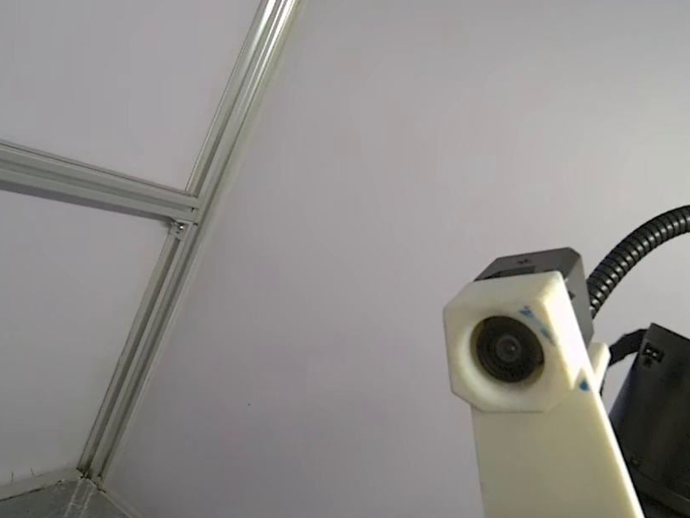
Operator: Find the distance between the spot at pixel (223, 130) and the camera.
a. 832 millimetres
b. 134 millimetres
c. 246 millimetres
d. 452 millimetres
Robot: a
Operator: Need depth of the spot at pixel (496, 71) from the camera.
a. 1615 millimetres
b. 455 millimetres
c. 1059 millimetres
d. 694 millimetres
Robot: d
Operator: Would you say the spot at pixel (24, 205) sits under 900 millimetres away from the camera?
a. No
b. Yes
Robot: b
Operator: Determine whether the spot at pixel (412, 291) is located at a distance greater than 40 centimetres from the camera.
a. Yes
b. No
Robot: a
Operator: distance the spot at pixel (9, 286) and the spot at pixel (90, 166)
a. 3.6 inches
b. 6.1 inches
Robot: b
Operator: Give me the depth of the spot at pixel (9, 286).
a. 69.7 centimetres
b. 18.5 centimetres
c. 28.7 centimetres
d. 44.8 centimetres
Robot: a
